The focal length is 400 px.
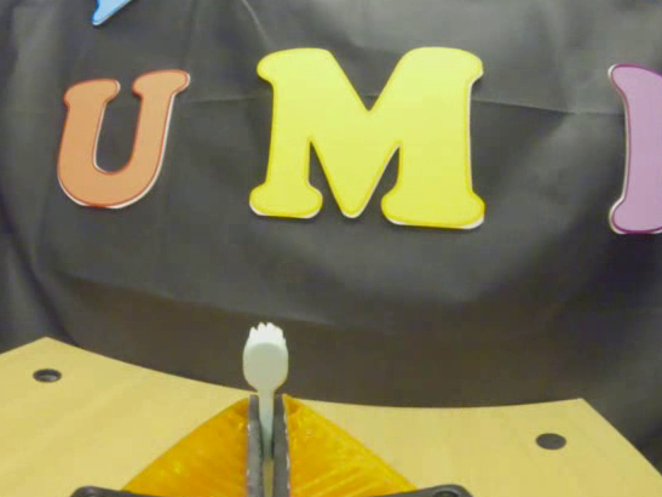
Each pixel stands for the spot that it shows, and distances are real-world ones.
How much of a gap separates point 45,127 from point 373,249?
0.765 meters

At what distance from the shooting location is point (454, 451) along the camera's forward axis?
50.6cm

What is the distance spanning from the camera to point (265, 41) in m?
0.610

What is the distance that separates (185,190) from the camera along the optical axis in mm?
653

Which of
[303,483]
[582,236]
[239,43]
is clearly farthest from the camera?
[239,43]

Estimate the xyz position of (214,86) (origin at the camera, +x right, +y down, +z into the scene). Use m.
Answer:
(-0.209, -0.341, 0.637)

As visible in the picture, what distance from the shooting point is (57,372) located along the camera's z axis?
581mm

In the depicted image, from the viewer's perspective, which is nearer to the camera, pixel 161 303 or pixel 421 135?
pixel 421 135

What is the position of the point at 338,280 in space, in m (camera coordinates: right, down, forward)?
(0.012, 0.058, 0.610)

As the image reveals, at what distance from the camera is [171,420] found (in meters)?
0.532

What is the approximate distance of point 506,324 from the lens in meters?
0.574

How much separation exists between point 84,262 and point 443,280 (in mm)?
674

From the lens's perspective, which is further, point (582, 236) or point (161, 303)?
point (161, 303)

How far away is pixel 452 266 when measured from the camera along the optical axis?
0.576 m

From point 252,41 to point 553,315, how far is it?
0.761m

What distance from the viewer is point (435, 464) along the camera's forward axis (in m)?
0.474

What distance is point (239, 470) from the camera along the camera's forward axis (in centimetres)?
9.1

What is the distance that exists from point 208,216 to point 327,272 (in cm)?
23.5

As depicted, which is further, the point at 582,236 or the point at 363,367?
the point at 363,367

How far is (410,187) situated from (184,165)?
40.1 cm

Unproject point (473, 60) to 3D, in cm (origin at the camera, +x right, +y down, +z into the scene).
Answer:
(24.8, -34.1, 53.7)

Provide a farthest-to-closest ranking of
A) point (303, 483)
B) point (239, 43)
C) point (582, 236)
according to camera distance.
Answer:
point (239, 43)
point (582, 236)
point (303, 483)

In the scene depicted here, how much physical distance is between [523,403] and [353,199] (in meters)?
0.533
